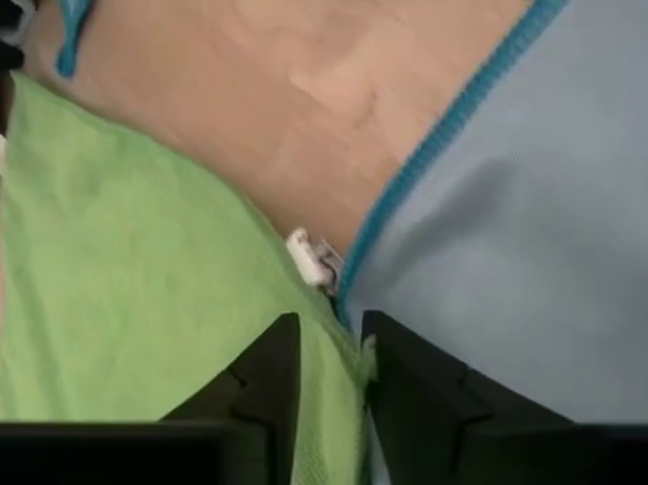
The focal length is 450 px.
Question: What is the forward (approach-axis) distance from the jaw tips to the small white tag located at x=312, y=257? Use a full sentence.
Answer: The approach-axis offset between the TCP and the small white tag located at x=312, y=257 is 3.7 cm.

